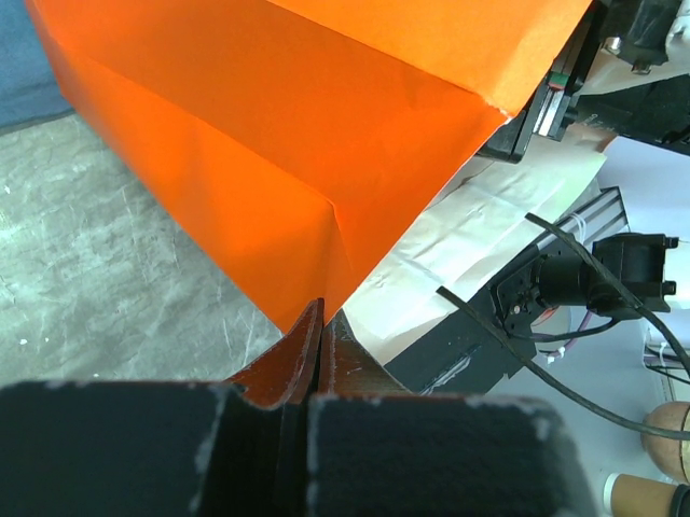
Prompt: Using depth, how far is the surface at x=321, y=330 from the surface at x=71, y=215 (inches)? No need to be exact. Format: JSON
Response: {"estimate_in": 9}

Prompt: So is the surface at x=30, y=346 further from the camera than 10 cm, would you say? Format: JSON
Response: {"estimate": true}

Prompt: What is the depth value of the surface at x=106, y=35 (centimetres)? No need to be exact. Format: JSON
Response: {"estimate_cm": 17}

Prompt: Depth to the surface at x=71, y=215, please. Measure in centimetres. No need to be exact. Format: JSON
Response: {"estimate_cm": 26}

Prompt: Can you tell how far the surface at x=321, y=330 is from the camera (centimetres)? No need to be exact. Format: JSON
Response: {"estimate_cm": 12}

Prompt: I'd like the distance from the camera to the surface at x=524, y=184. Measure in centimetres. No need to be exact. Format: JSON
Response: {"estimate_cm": 23}

